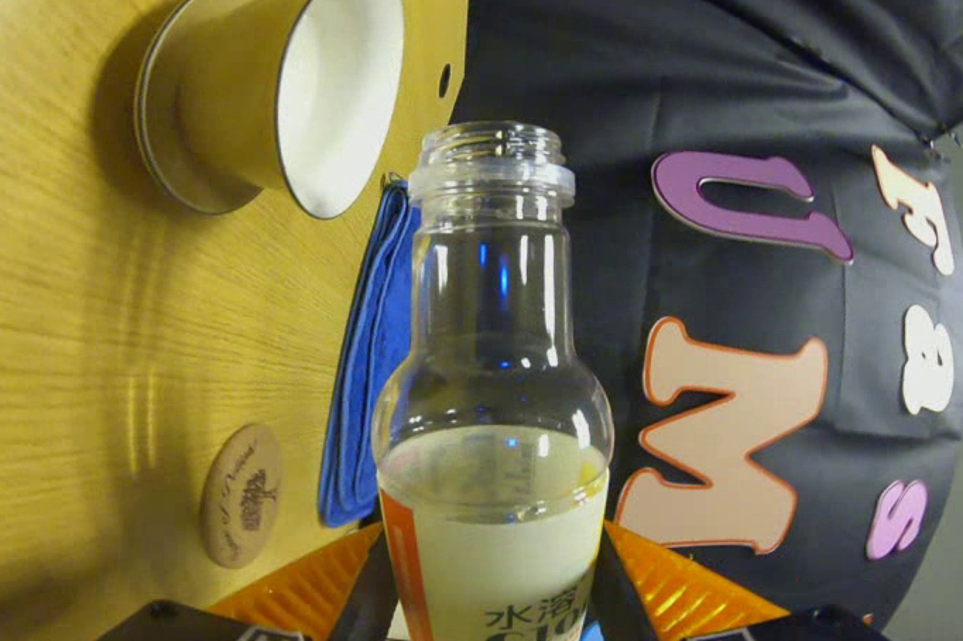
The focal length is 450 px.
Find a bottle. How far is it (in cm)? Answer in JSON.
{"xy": [493, 432], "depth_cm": 9.2}
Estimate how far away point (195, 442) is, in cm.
16.0
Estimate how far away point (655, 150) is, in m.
0.643
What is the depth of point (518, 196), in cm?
9.3
